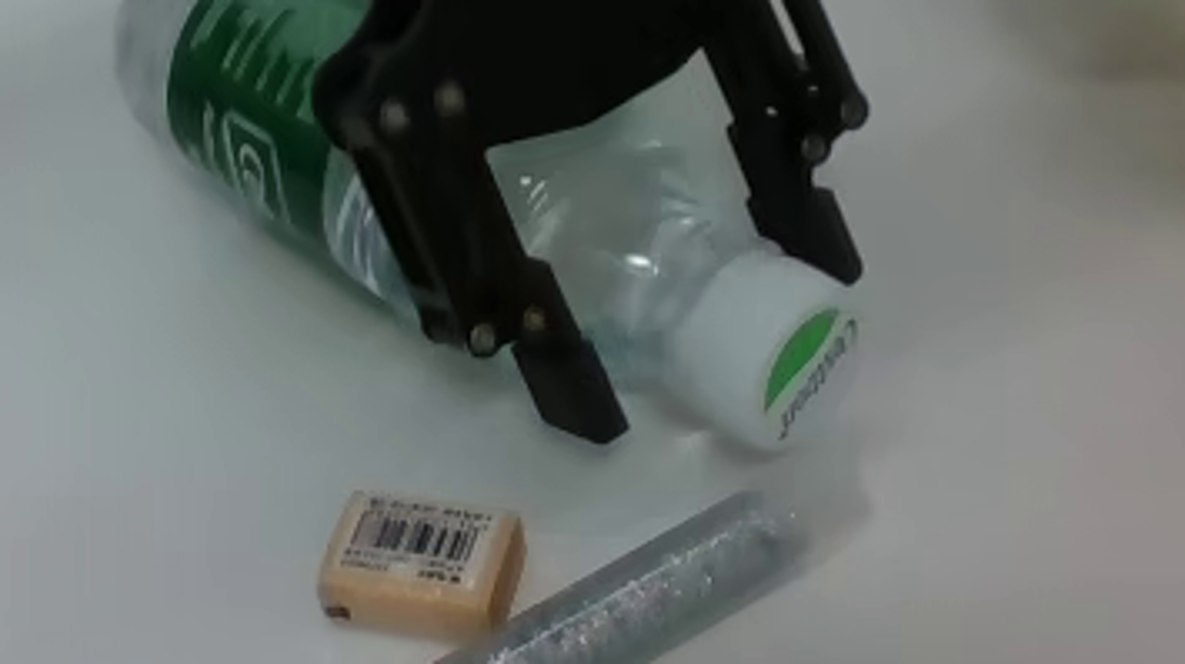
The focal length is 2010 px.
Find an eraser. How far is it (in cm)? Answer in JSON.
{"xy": [408, 565], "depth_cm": 34.8}
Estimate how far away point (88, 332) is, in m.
0.429
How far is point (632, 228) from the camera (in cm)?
35.4
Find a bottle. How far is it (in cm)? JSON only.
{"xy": [695, 315], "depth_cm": 34.1}
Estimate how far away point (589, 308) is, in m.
0.354
